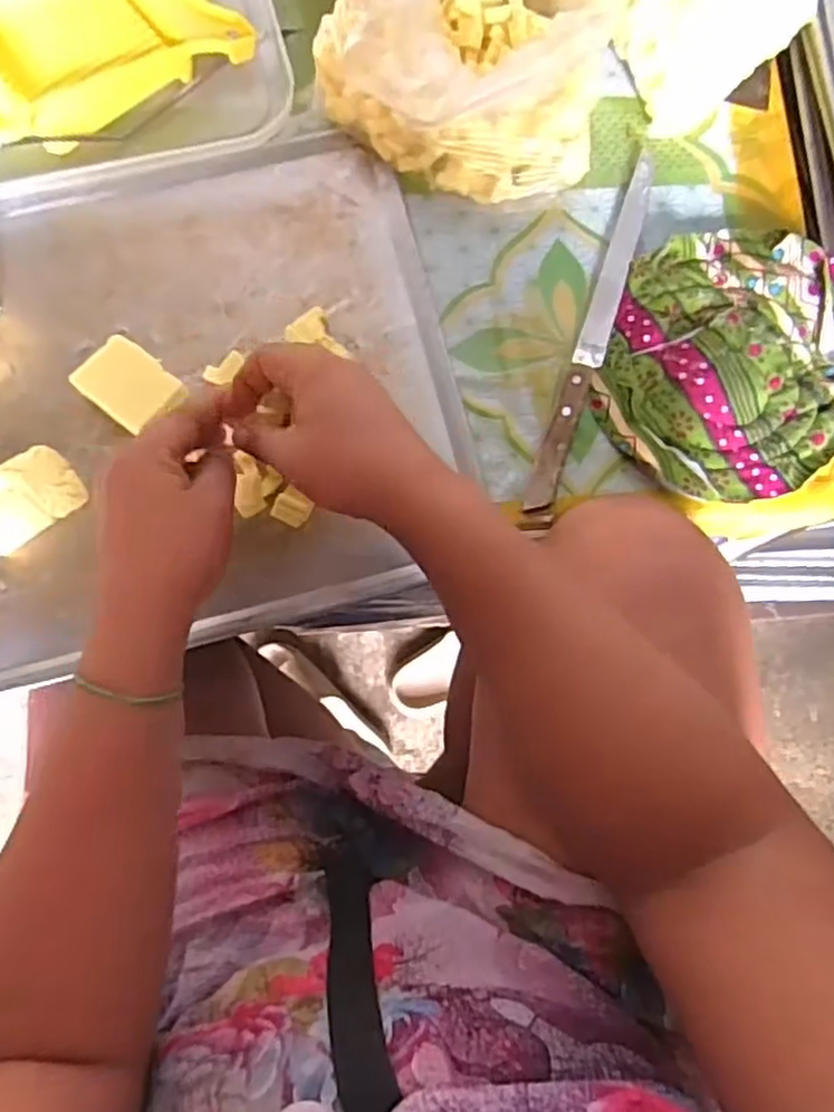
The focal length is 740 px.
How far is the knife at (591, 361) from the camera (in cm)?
49.8
